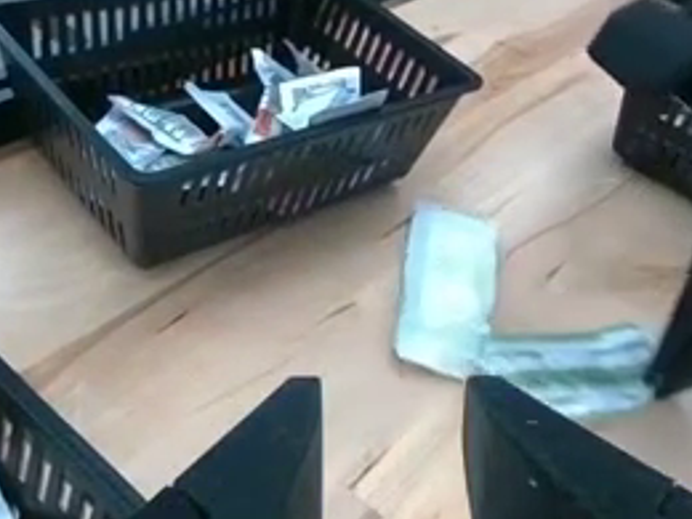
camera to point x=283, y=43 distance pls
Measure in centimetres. In camera coordinates, point x=283, y=43 has a depth of 38.1 centimetres.
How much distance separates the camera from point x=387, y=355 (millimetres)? Point x=387, y=355 is at a depth of 292 millimetres.
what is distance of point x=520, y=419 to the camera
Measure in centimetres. The camera sees point x=520, y=419 at a depth of 9.1 centimetres.
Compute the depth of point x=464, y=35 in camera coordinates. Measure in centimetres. Seen from the camera, point x=464, y=35 lies at a depth of 48.6 centimetres.
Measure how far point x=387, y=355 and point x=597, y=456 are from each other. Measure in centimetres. Measured in 3D, the distance from point x=387, y=355 to point x=597, y=456 is 21.1 centimetres.
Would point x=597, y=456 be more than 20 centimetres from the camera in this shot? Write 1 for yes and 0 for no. 0
